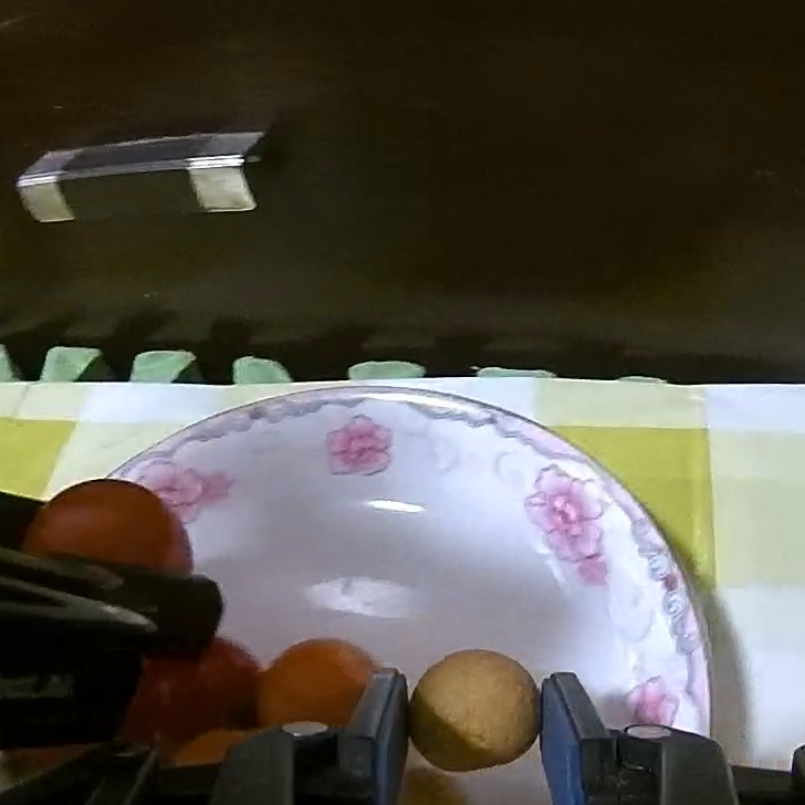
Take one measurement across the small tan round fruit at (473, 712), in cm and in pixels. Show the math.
Physical size ≈ 2.1 cm
Edge pixels: (473, 650), (473, 771)
Size in the image = 771 - 650 = 121 px
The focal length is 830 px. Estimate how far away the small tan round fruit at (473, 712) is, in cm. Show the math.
Distance from the camera = focal length * physical size / size in the image = 830 * 2.1 / 121 = 14.4 cm
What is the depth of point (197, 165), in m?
0.224
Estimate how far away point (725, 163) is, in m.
0.211
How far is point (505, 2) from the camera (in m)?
0.189
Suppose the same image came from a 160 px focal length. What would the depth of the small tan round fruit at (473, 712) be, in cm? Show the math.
Distance from the camera = focal length * physical size / size in the image = 160 * 2.1 / 121 = 2.8 cm
